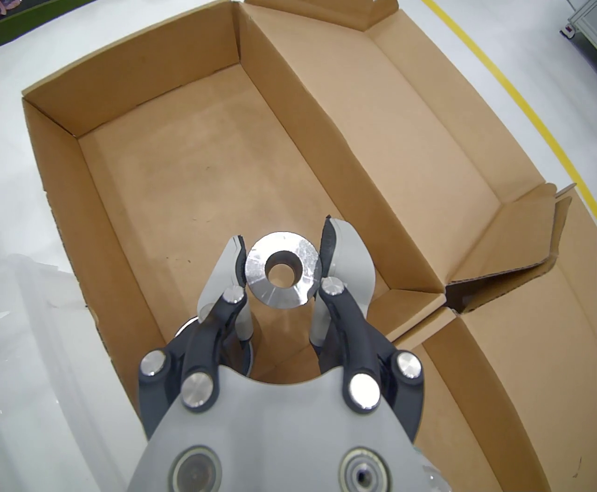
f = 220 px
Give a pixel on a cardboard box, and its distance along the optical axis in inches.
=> [154, 153], 9in
